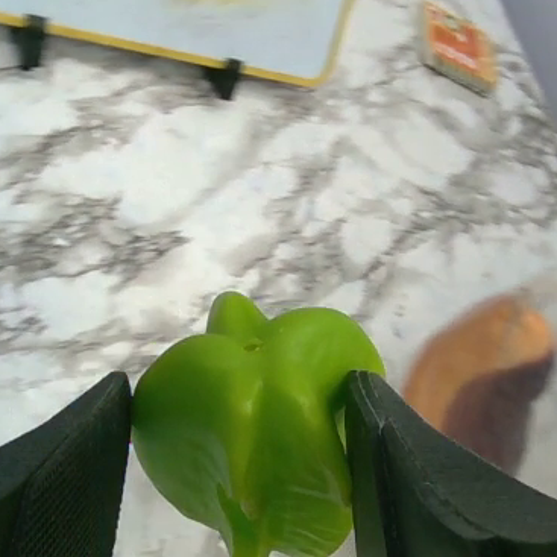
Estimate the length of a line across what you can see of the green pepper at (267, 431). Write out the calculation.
Real size: about 5.6 cm
Edge pixels: (177, 509), (372, 342)
Size in pixels = sqrt((372 - 177)^2 + (509 - 342)^2) = 257 px
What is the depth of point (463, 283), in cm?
62.6
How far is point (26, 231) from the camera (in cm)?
41.2
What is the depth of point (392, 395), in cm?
12.2
